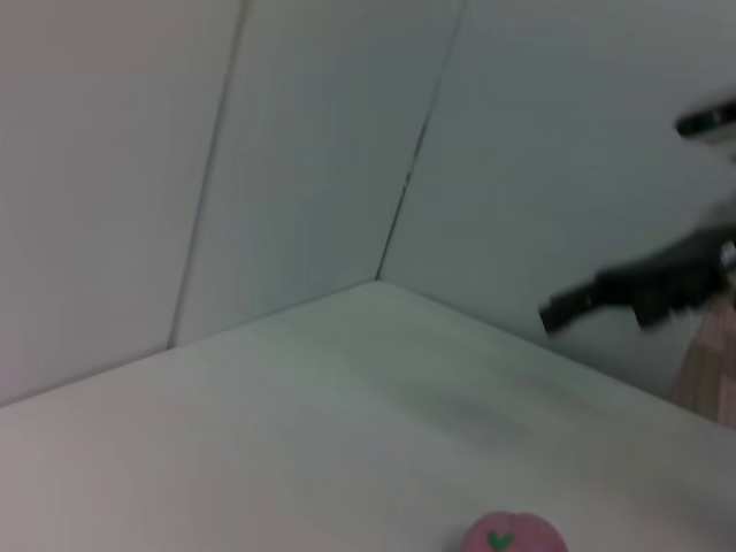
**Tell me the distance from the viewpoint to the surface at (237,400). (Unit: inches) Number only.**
21.3

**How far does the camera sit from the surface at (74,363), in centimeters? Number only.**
50.4

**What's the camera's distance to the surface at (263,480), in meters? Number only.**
0.457

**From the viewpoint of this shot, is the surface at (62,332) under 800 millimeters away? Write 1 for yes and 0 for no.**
1

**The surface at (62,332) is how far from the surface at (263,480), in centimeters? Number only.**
17.1

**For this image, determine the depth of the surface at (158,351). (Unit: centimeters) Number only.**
58.0

